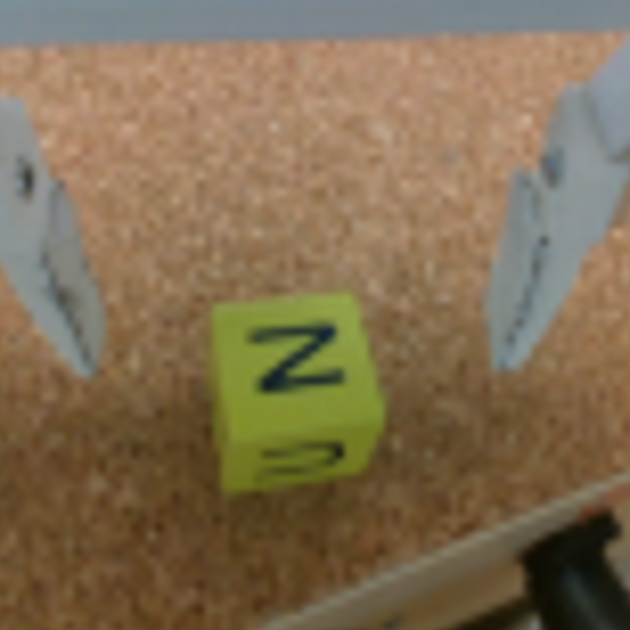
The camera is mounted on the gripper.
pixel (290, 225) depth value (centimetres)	24.0
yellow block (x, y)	(290, 396)
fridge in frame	NO
